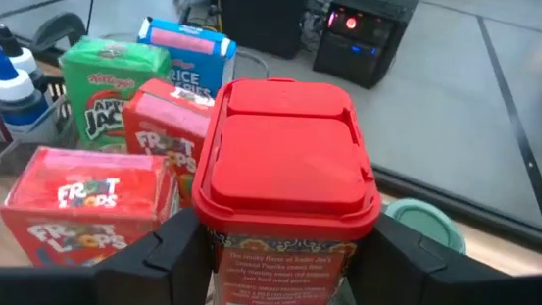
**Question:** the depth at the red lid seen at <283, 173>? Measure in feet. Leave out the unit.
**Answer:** 0.3

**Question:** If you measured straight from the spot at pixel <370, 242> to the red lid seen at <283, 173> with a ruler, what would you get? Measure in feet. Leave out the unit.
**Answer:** 0.1

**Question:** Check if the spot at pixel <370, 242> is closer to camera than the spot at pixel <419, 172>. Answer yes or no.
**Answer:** yes

